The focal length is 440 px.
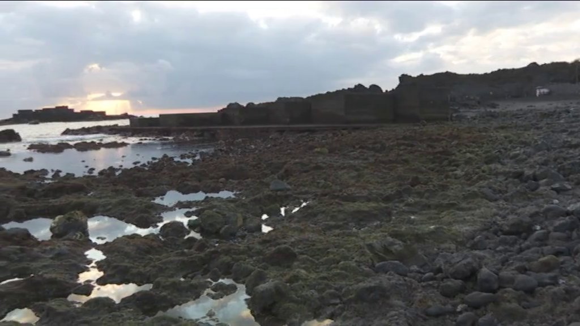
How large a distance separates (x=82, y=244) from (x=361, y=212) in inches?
127

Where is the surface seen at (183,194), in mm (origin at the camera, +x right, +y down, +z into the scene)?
(-1839, 541, 7570)

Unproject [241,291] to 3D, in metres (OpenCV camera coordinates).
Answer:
(-0.40, 1.06, 3.62)

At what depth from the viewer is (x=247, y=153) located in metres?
12.9

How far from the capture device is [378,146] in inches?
422

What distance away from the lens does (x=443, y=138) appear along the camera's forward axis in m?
11.3

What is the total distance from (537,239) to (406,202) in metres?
2.09

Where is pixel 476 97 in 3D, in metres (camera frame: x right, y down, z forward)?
(15.32, -5.37, 36.09)

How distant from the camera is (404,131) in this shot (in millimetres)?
14336

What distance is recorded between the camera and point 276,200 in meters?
6.45

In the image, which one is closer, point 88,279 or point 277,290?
point 277,290

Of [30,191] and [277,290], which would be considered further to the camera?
[30,191]

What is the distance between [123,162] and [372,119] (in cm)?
1049

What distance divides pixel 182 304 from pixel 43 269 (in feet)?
5.42

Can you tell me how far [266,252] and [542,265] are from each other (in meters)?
2.30

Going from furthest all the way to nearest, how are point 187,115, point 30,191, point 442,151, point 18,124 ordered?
point 18,124
point 187,115
point 442,151
point 30,191

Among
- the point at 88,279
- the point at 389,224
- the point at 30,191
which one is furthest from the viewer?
the point at 30,191

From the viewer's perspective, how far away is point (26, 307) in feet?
11.3

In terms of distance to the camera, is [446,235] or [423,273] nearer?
[423,273]

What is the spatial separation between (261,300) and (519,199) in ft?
11.8

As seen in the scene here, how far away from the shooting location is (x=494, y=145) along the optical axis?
9.62 metres

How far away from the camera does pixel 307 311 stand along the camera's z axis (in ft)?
10.4

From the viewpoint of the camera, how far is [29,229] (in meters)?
5.72
